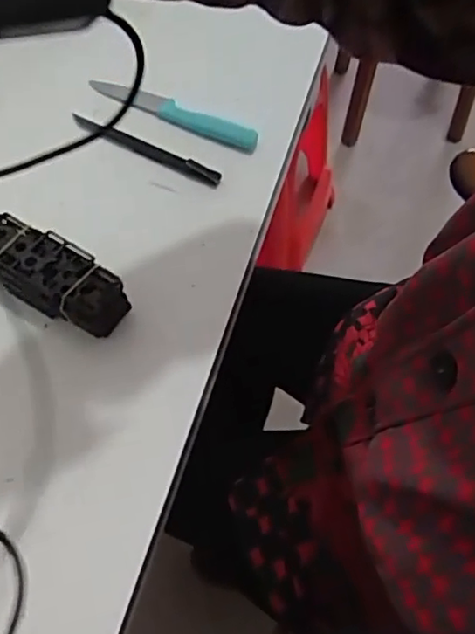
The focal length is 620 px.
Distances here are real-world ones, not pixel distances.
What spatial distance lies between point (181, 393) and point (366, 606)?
0.683ft

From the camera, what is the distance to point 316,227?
1.53m

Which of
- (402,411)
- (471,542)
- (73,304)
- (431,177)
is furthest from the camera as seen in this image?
(431,177)

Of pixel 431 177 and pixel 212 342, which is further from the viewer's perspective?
pixel 431 177

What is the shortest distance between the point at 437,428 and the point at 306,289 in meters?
0.49

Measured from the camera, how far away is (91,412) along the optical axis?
1.494ft

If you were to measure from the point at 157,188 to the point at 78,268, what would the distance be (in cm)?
12.9

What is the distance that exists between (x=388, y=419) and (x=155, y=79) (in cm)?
40.1

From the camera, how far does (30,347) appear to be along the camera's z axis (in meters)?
0.48

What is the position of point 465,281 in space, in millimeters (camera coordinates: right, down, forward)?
(108, -17, 290)

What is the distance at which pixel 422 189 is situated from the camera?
154.6cm

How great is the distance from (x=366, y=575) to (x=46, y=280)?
32.2cm

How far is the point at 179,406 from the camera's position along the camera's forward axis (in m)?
0.46

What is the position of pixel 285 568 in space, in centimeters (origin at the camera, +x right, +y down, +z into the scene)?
(4.4, 23.0, 55.7)

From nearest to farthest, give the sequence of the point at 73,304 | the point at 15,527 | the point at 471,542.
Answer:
the point at 471,542 → the point at 15,527 → the point at 73,304

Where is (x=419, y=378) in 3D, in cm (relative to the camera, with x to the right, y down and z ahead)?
(10.0, 3.4, 33.8)

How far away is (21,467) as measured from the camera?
430 mm

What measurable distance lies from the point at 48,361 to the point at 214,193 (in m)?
0.21

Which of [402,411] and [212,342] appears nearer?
[402,411]

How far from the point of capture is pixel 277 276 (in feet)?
2.60

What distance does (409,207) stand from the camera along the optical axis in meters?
1.55

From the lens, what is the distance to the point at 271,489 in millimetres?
590

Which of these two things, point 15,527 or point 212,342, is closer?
point 15,527
